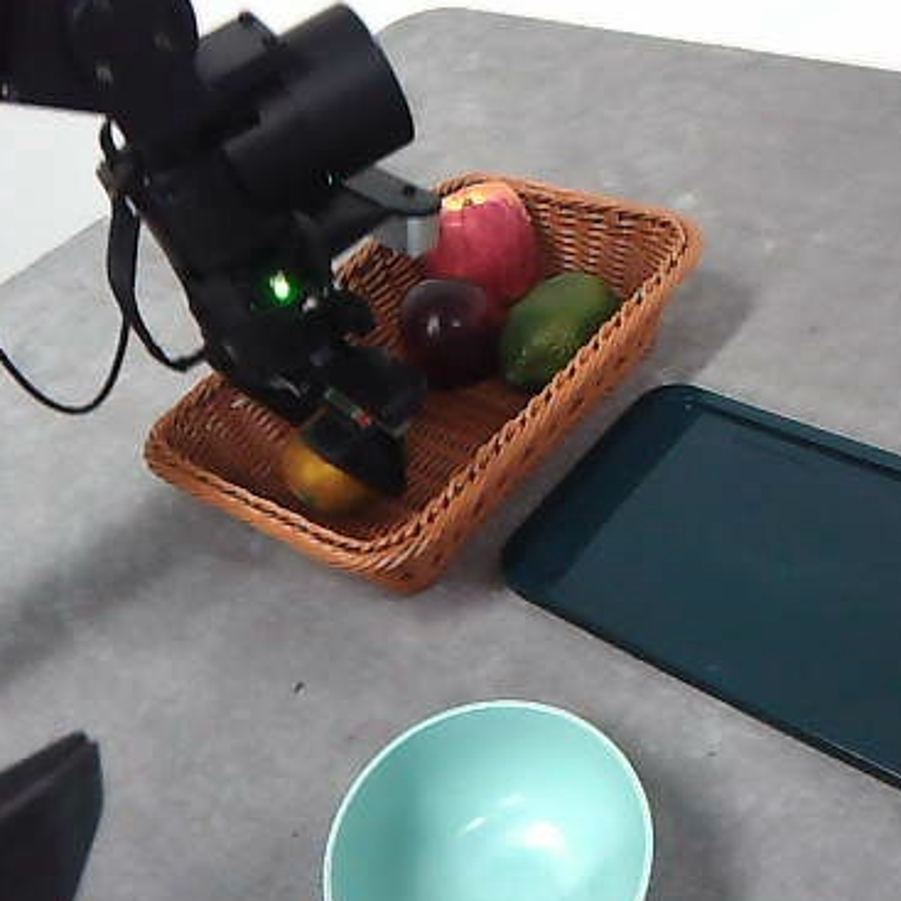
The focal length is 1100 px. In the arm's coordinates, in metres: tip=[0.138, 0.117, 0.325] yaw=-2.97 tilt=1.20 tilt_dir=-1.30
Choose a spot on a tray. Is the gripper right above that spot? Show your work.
Tray: at (831, 578)
Spot straight below the gripper: below the image
Gap right in the image ~ 0.085 m
Gap up in the image ~ 0.279 m
Image right, in the arm's axes = (cos(yaw), sin(yaw)) = (cos(-2.97), sin(-2.97)) = (-0.985, -0.171)
Image up, in the arm's axes = (-sin(yaw), cos(yaw)) = (0.171, -0.985)
Move = gap right * image right + gap up * image up = 0.085 * (-0.985, -0.171) + 0.279 * (0.171, -0.985) = (-0.036, -0.289) m
Goal = tip + move = (0.138, 0.117) + (-0.036, -0.289) = (0.102, -0.172) m
Distance to move = sqrt((-0.036)**2 + (-0.289)**2) = 0.291 m
Lined up (within 0.02 m)? 0.291 >= 0.02, so no
